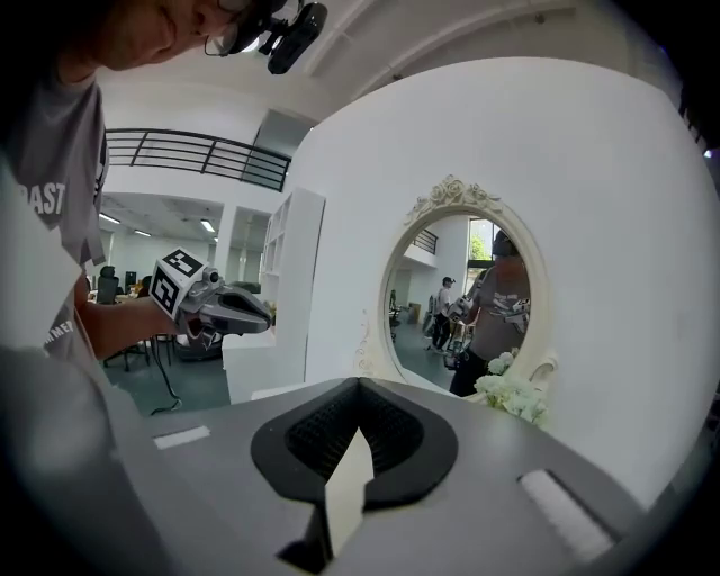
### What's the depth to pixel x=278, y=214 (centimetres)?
Roughly 155 cm.

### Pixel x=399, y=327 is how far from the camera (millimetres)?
Roughly 619 mm.

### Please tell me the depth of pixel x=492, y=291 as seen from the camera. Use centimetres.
Roughly 39 cm.

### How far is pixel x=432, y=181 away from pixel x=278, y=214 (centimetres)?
Roughly 155 cm.

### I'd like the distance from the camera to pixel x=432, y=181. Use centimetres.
Roughly 52 cm.

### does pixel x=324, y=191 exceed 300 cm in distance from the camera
No.

